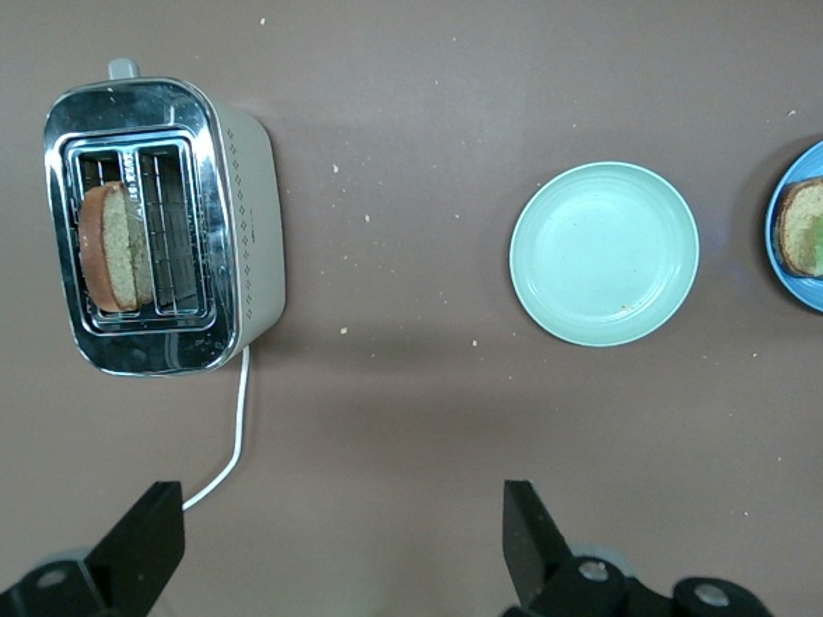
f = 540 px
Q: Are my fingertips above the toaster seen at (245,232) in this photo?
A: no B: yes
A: A
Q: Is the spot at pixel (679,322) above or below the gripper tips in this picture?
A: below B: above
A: B
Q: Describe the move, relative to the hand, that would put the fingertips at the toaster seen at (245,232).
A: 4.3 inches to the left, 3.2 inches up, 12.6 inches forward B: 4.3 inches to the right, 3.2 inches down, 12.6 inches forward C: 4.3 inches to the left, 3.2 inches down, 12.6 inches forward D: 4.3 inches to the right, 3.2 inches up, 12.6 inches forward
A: A
